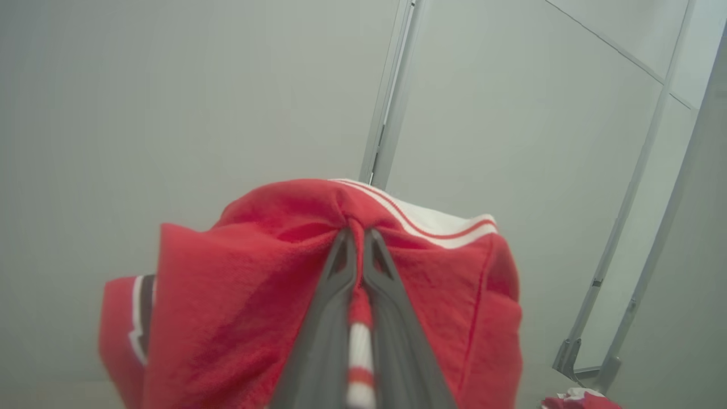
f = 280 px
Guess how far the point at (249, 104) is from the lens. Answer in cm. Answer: approximately 52.4cm
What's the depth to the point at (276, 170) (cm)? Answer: approximately 57.1cm
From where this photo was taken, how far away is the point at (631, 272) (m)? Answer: approximately 0.952m
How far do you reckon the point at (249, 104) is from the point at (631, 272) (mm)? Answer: approximately 1306mm
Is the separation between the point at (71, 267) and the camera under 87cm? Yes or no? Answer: yes
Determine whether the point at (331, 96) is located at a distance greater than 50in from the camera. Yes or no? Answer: no
